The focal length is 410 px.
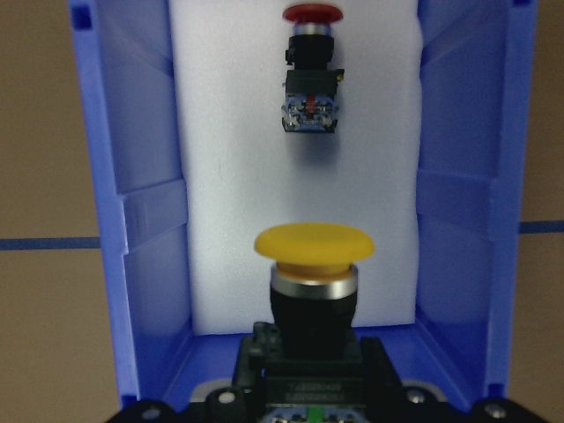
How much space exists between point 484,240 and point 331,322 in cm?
10.9

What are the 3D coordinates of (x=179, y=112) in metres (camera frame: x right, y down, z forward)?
(-0.074, -0.072, 0.290)

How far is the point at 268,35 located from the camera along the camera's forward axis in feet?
0.921

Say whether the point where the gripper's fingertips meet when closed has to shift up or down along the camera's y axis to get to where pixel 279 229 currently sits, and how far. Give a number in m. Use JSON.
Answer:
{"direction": "up", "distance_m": 0.051}

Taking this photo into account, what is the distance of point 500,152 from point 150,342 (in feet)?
0.676

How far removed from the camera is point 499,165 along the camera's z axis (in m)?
0.189

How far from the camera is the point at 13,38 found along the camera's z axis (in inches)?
12.31

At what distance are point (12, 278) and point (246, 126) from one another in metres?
0.240

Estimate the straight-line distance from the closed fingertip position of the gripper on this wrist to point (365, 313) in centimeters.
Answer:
16.0

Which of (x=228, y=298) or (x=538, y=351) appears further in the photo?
(x=538, y=351)

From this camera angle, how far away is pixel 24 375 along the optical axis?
0.358 m

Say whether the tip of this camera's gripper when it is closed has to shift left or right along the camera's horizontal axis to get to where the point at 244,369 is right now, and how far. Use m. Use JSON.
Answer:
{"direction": "left", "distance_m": 0.025}

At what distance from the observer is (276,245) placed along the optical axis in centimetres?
14.8

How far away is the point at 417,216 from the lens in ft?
0.983

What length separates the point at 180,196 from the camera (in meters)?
0.284

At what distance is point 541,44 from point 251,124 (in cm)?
23.0

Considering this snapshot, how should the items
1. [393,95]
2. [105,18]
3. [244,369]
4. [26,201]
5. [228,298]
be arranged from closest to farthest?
[244,369] → [105,18] → [393,95] → [228,298] → [26,201]

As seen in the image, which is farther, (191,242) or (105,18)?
(191,242)

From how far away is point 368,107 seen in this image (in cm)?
28.8

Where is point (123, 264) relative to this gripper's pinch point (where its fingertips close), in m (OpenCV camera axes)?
(-0.091, -0.032, 0.041)

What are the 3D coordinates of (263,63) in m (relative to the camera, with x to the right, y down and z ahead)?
(-0.014, -0.104, 0.284)

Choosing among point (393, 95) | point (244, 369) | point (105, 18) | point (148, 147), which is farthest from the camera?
point (393, 95)

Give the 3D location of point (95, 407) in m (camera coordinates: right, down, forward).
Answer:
(-0.168, 0.173, 0.362)

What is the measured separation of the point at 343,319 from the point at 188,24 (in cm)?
23.3

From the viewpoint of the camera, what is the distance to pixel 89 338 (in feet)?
1.154

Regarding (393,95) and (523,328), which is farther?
(523,328)

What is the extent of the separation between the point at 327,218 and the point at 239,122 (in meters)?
0.095
